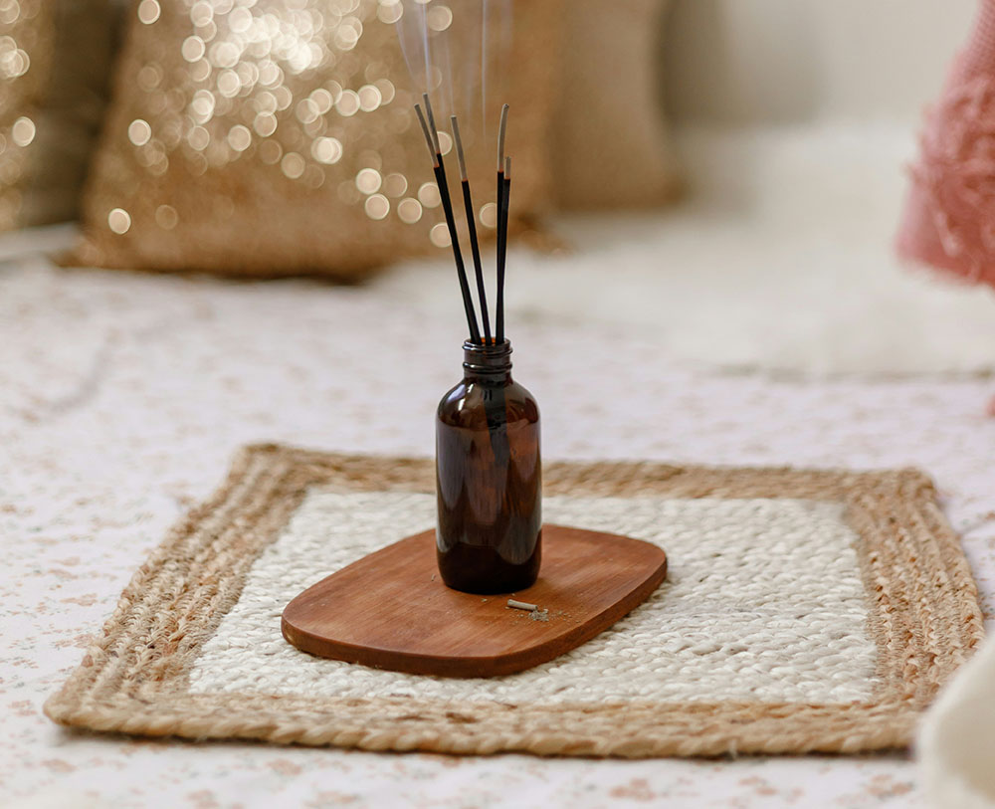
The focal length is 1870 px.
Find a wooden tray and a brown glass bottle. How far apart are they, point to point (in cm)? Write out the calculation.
Wooden tray: at (467, 624), depth ≈ 83.0 cm
Brown glass bottle: at (488, 478), depth ≈ 85.3 cm
Gap across the image ≈ 6.5 cm
Depth gap = 85.3 - 83.0 = 2.3 cm
Total distance = √(gap across the image² + depth gap²) = √(6.5² + 2.3²) = 6.9 cm
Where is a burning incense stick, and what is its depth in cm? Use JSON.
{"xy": [449, 212], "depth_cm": 85.9}
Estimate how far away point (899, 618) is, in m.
0.858
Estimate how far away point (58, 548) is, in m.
0.954
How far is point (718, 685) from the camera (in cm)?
80.1
